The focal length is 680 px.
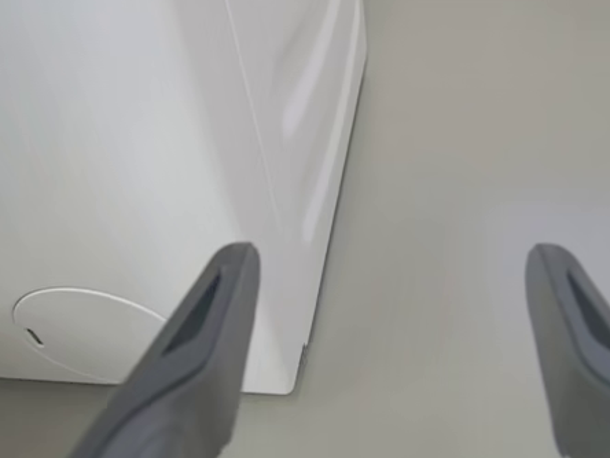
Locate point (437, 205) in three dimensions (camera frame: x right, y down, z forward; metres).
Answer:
(0.106, -0.020, 0.546)

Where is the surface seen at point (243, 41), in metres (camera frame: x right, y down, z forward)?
(-0.028, -0.082, 0.291)

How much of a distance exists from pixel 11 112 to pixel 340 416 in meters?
0.268

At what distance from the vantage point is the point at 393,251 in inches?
20.42

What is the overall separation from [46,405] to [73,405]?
0.060 ft

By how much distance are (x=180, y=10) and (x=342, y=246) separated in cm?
32.0

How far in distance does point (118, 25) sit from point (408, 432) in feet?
0.983

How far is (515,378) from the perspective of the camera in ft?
1.420

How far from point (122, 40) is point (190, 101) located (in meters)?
0.032

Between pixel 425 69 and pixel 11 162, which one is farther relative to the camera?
pixel 425 69

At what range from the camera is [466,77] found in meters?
0.657

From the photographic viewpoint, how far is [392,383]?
0.445 metres

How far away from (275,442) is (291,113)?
0.661 feet

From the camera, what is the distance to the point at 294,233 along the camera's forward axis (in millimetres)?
397

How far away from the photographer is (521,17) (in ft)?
2.360

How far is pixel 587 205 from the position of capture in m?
0.522

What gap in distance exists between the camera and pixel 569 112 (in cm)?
60.3

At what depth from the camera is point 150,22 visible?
0.227 meters

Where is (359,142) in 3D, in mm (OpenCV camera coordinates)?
(47, -80, 609)
